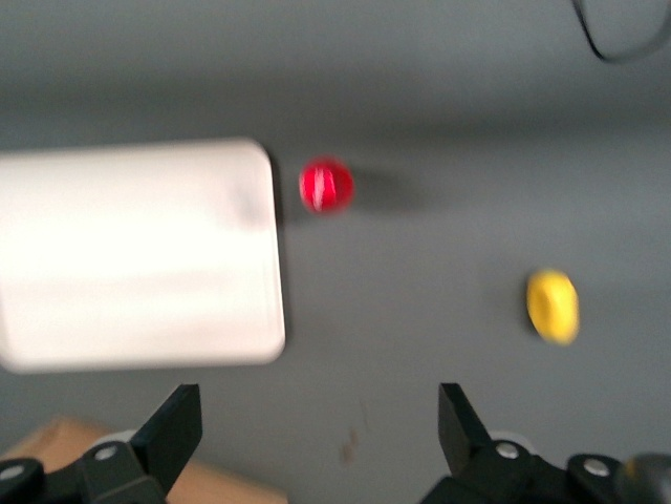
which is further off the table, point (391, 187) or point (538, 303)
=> point (538, 303)
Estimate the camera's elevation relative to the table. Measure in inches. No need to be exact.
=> 19in
